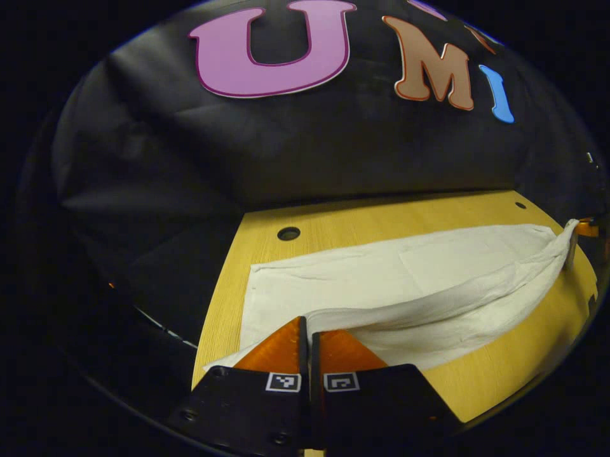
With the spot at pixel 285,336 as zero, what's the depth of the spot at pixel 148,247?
445 millimetres.
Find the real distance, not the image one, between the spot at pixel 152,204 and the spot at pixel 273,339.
652 millimetres.
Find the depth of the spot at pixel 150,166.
459 millimetres.
